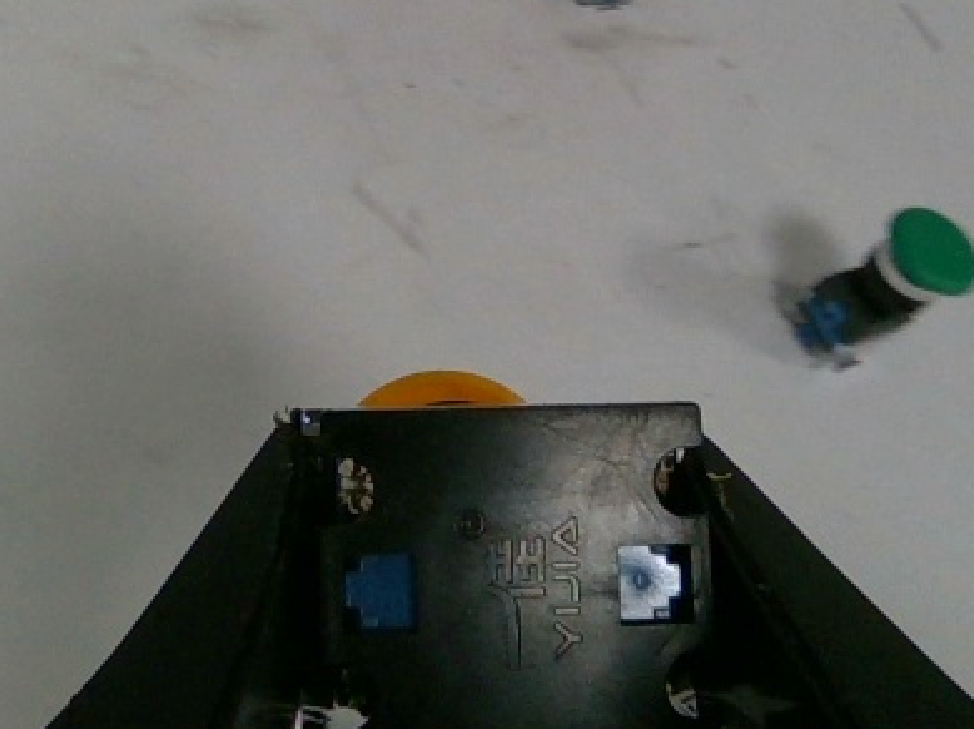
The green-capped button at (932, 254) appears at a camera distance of 38 centimeters.
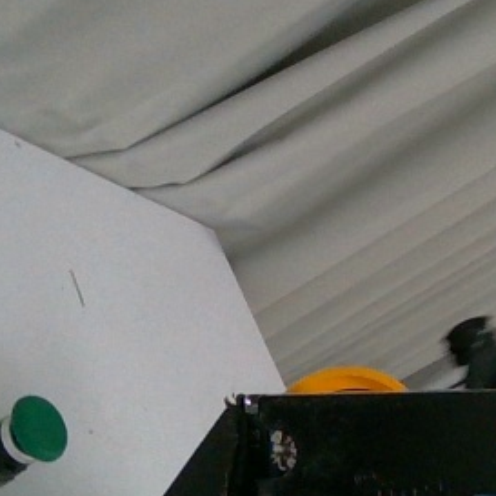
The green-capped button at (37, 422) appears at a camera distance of 39 centimeters.
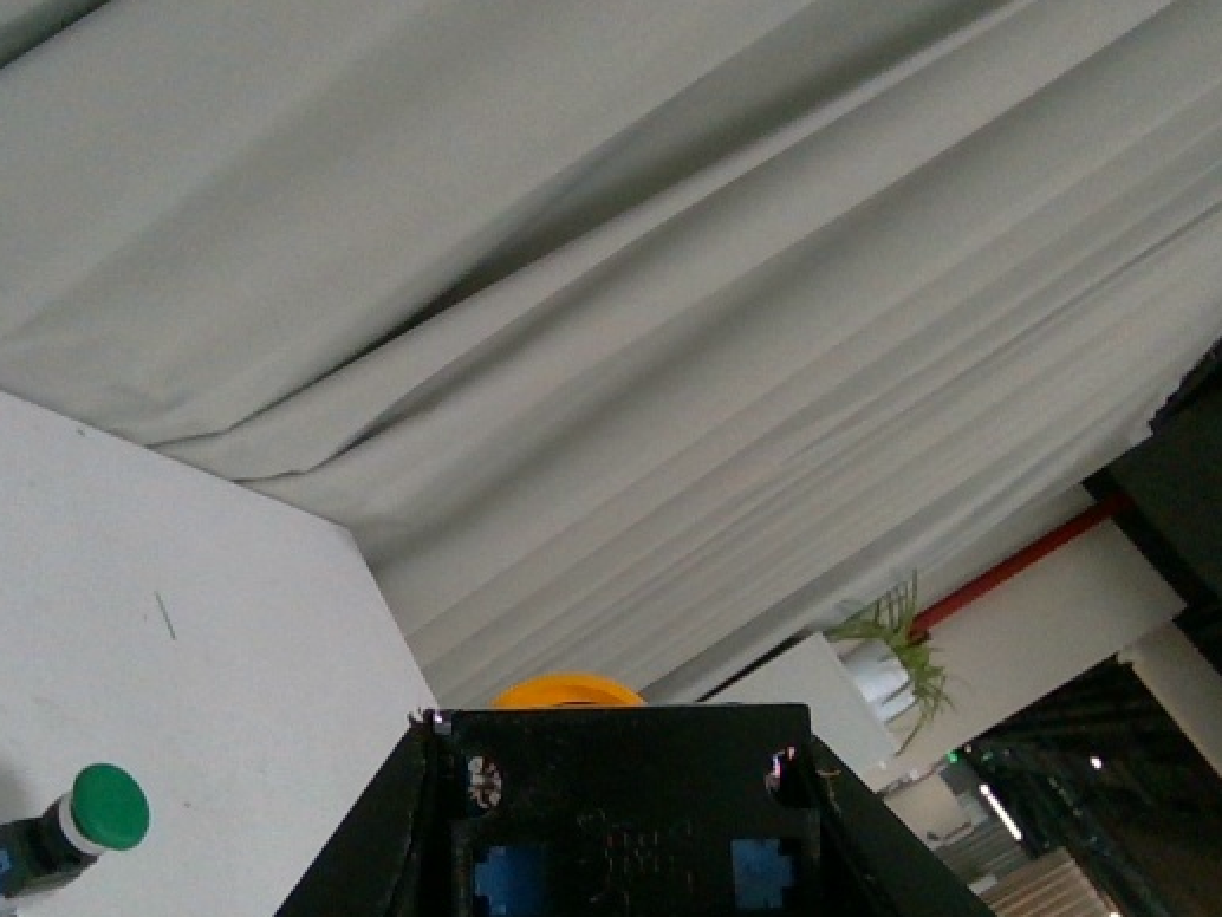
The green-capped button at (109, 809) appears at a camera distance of 39 centimeters.
